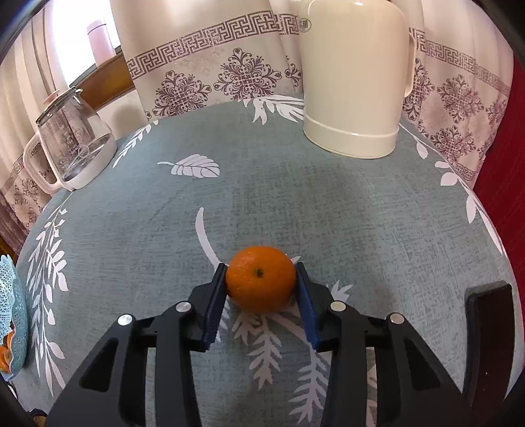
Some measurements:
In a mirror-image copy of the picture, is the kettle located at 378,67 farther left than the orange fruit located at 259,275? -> yes
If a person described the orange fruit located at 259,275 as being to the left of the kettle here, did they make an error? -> no
